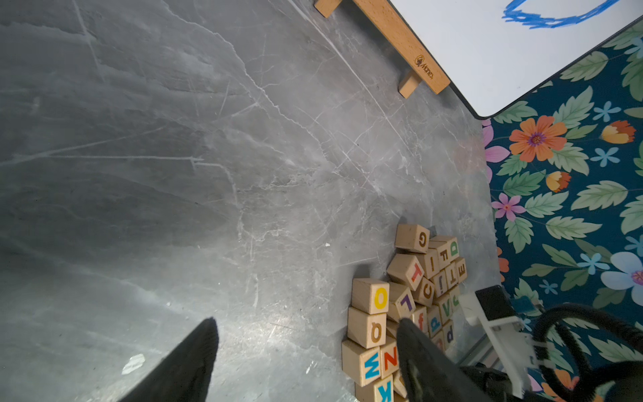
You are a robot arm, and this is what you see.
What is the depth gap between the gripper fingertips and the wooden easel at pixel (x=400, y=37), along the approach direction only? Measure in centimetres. 25.0 cm
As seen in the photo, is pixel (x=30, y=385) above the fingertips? no
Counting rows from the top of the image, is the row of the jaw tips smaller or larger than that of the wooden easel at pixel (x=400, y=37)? larger
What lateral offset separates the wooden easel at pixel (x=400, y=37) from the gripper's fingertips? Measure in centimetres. 10.4 cm to the right
